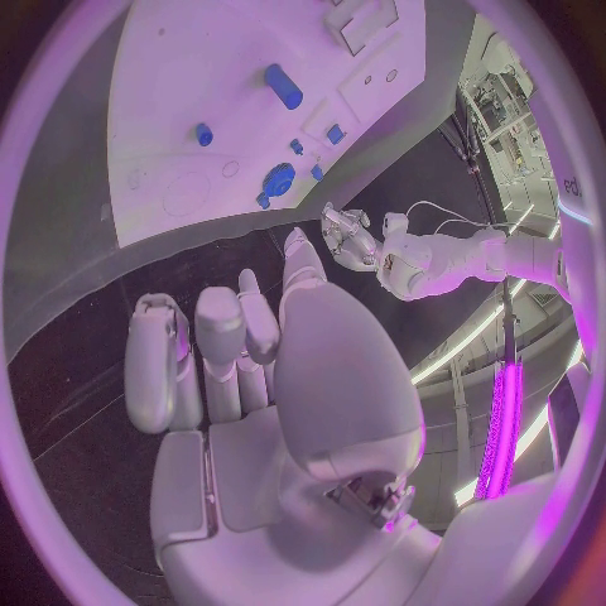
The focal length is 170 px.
pixel <316, 202> z distance from camera - 49.6 centimetres
camera range to pixel <445, 355> - 169.0 centimetres
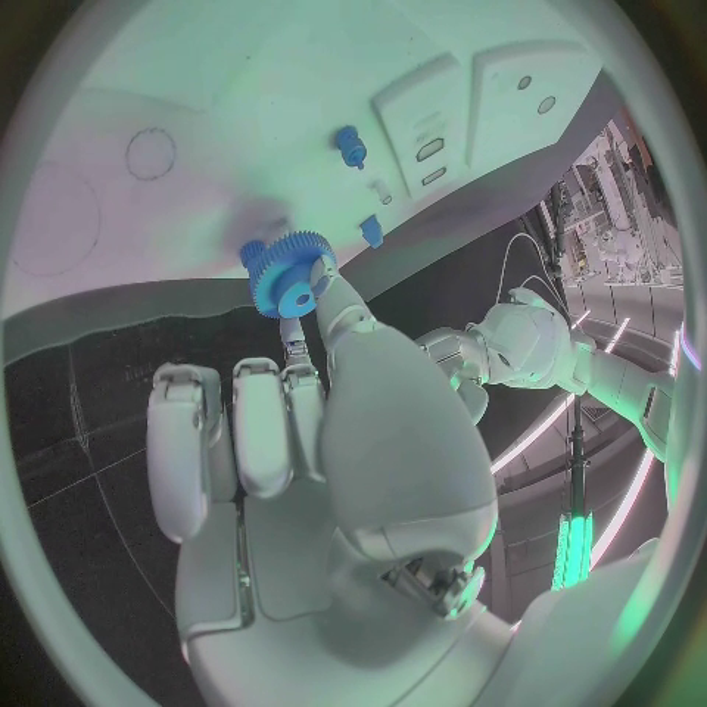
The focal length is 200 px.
pixel <417, 285> z distance from camera - 62.7 centimetres
camera range to pixel <298, 183> - 11.2 centimetres
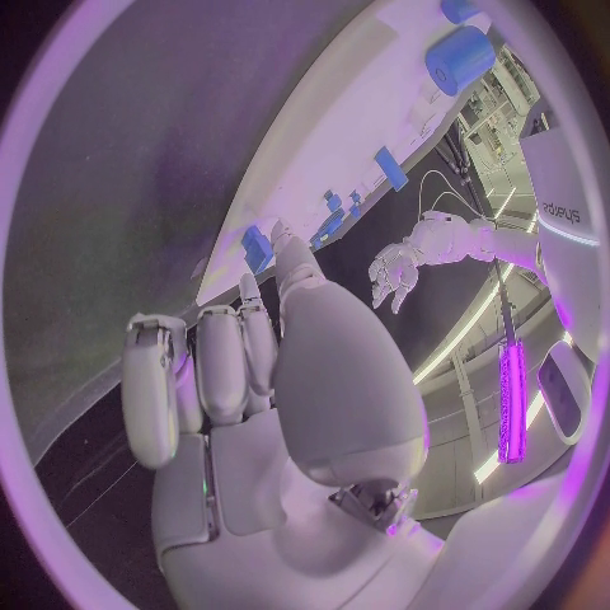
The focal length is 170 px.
pixel <311, 202> z distance from camera - 13.7 centimetres
camera range to pixel <305, 162> - 8.0 centimetres
